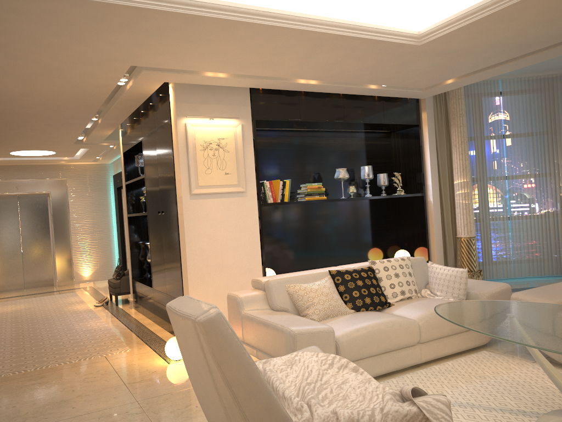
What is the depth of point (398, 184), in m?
6.361
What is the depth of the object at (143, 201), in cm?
693.0
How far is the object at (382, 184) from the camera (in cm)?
661.5
